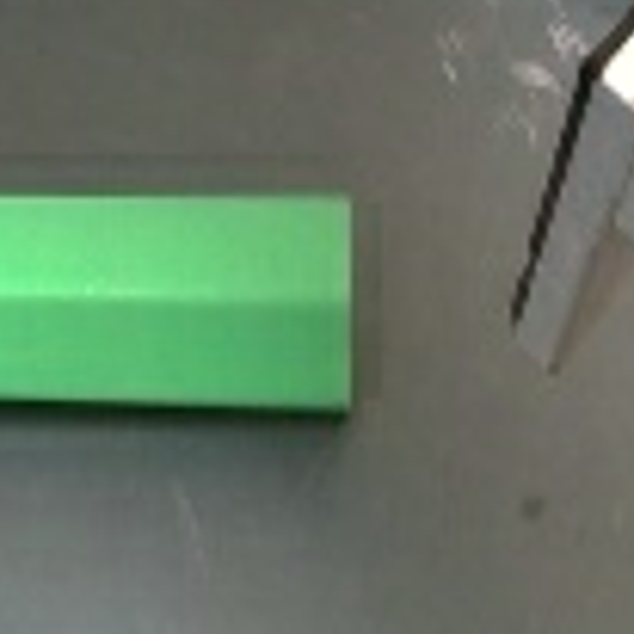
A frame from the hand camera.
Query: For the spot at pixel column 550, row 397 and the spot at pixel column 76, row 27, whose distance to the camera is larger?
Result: The spot at pixel column 76, row 27 sits farther back.
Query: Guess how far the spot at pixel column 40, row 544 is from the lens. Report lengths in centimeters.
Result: Close to 22.5 centimeters.
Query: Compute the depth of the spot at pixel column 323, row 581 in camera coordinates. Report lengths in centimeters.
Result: Maybe 22.0 centimeters.
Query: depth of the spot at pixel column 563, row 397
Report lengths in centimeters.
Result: Close to 23.8 centimeters.
